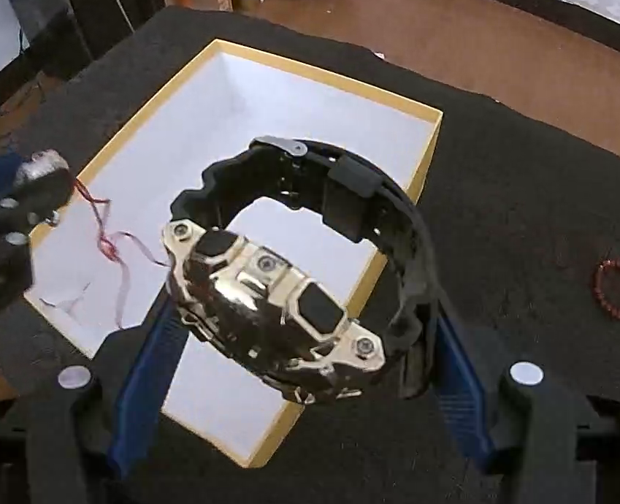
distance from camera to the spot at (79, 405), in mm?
70 mm
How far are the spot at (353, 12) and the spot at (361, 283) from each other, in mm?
1320 mm
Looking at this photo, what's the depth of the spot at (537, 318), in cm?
37.9 cm
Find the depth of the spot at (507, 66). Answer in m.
1.197 m
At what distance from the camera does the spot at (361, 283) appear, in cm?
30.0 cm
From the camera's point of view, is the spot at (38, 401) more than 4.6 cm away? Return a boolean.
True
